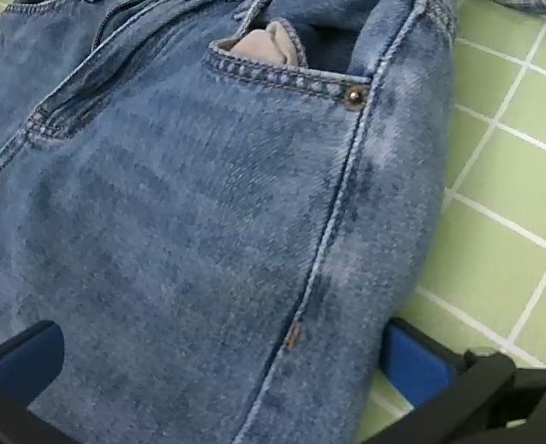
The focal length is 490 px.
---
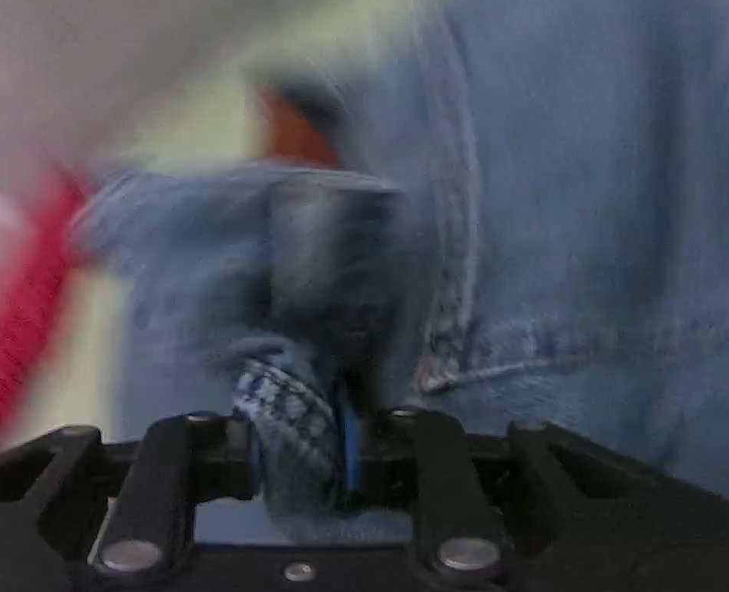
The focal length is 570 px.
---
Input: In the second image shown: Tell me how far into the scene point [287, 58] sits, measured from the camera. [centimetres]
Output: 43.0
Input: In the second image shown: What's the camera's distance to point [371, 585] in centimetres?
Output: 5.4
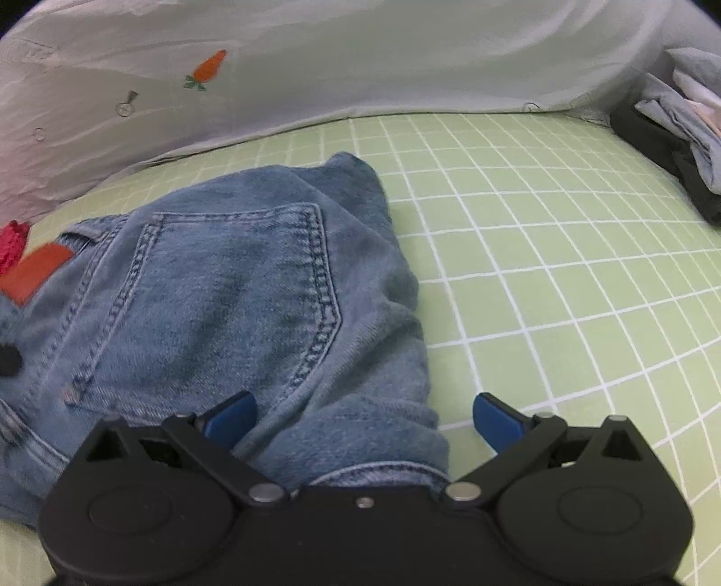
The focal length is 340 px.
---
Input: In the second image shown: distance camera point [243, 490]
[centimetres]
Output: 9.4
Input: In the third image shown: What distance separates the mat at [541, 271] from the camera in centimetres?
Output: 21.1
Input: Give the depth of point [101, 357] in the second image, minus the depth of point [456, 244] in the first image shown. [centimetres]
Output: 25.0
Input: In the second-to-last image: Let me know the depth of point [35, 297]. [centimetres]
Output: 49.8
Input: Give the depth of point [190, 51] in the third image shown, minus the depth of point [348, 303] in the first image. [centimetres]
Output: 13.4
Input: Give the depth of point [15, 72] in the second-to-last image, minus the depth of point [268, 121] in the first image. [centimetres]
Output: 33.5
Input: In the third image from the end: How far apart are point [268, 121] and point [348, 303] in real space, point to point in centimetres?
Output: 7.0
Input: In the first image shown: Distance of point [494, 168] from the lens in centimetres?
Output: 16.2
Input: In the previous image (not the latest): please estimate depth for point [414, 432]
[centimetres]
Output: 9.3
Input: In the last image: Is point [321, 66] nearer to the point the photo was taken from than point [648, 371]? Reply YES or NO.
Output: NO
